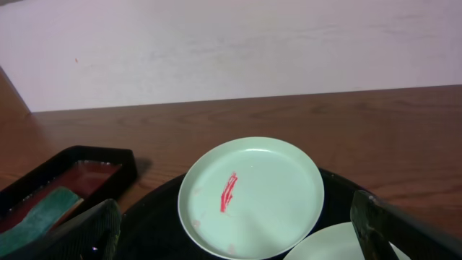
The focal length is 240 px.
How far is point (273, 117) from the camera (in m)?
0.518
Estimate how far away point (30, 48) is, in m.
0.725
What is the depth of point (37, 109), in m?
0.871
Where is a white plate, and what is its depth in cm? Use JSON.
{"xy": [247, 221], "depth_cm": 28.2}
